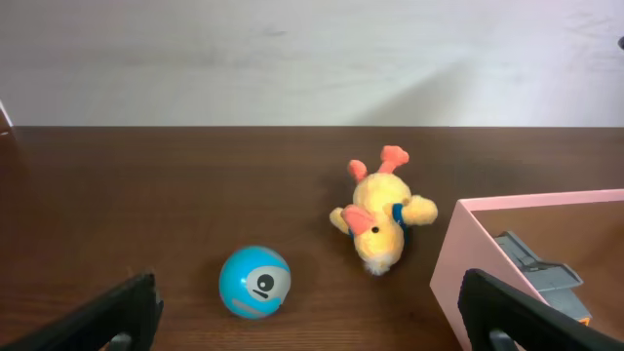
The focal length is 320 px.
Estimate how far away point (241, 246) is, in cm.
34.3
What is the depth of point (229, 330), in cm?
26.1
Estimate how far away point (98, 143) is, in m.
0.54
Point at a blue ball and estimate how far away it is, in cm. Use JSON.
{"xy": [254, 279], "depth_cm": 24.0}
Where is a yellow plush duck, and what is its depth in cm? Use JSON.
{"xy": [386, 210], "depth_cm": 32.7}
